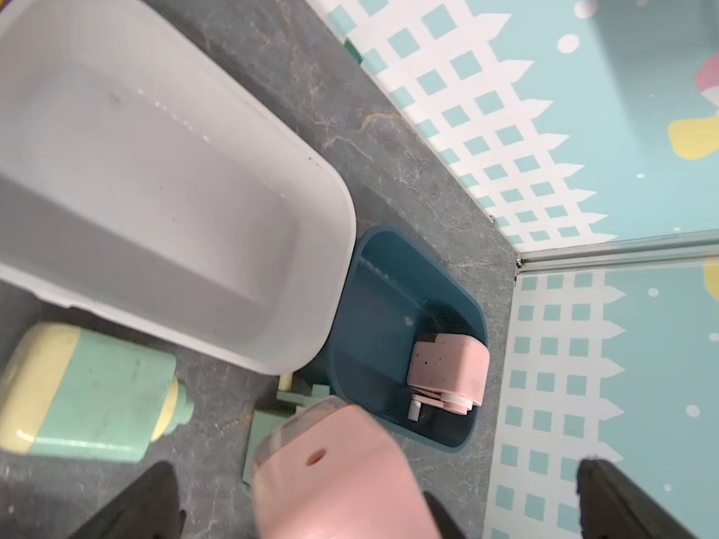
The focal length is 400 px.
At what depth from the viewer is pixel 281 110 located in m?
0.38

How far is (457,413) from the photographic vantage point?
448mm

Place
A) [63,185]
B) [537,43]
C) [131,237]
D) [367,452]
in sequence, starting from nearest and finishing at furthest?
[367,452]
[63,185]
[131,237]
[537,43]

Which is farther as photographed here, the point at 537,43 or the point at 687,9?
the point at 537,43

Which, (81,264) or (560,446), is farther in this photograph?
(560,446)

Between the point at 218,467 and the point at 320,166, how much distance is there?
235 mm

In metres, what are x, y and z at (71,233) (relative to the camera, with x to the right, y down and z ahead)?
(-0.181, -0.022, 0.261)

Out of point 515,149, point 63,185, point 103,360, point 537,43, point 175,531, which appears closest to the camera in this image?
point 175,531

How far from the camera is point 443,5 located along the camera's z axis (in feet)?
1.37

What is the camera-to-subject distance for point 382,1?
431 millimetres

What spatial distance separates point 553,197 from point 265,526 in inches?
24.27

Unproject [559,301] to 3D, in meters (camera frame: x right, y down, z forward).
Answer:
(0.368, 0.053, 0.727)

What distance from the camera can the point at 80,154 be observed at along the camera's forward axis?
26.7cm

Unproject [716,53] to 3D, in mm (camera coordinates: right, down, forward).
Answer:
(353, -200, 380)

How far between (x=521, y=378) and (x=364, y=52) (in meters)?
0.56

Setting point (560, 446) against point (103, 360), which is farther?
point (560, 446)

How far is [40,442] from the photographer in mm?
183

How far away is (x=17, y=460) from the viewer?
238 millimetres

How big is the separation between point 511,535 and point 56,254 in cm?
68.5

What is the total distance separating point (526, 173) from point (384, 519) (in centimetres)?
55.8

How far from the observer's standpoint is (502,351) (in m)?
0.66

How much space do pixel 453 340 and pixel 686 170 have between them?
38.0 centimetres

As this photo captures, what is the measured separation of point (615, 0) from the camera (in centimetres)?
36.4
